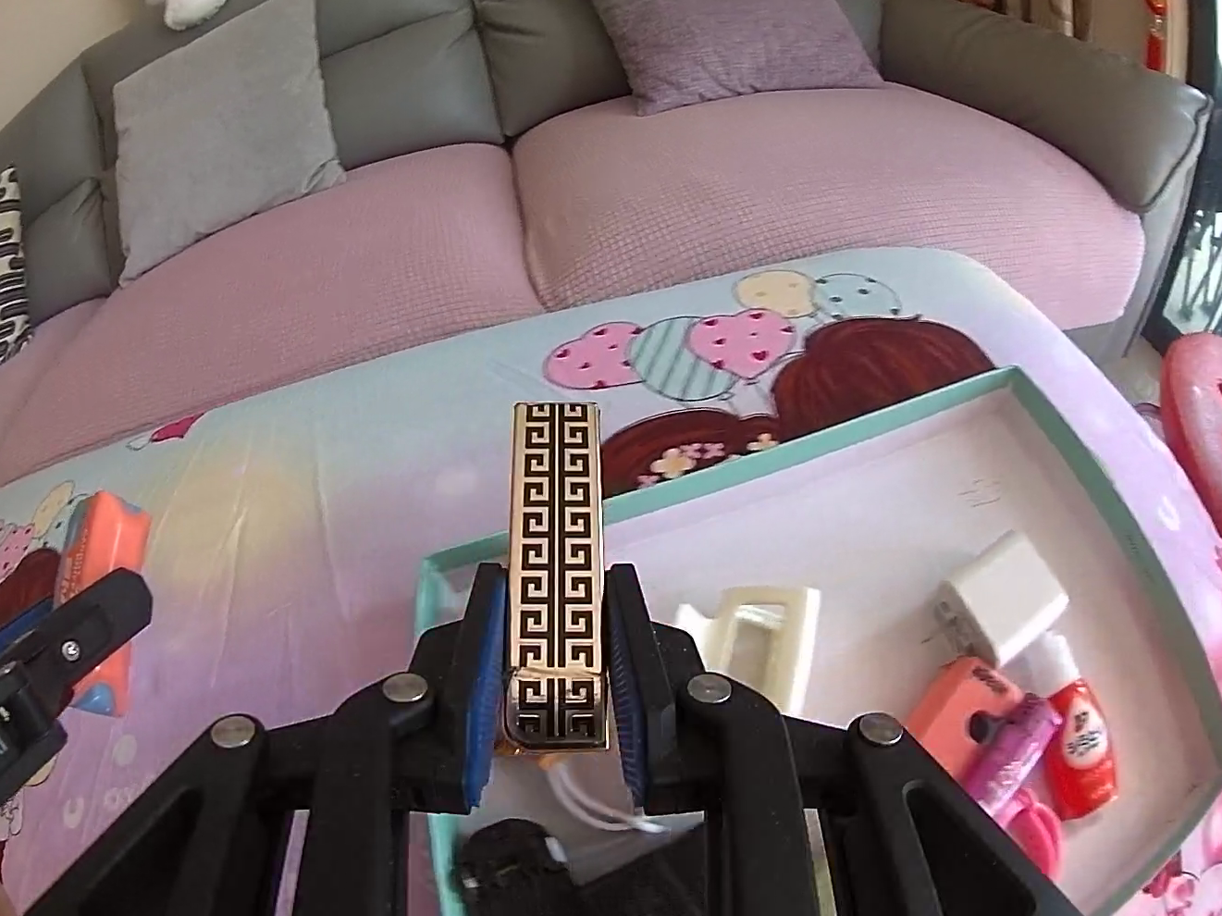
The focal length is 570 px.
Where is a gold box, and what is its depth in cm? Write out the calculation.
Pixel: (555, 565)
Opposite edges: (509, 578), (603, 578)
Apparent size = 603 − 509 = 94 px
Physical size ≈ 1.9 cm
Distance from the camera = focal length × physical size ÷ apparent size = 570 × 1.9 ÷ 94 = 11.5 cm
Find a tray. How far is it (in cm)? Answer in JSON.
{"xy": [780, 454], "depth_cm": 21.5}
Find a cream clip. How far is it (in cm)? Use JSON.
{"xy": [752, 644], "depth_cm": 16.8}
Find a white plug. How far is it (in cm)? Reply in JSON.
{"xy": [1002, 598], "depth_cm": 14.6}
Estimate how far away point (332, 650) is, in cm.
22.9
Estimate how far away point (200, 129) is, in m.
0.632
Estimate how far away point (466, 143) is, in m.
0.801
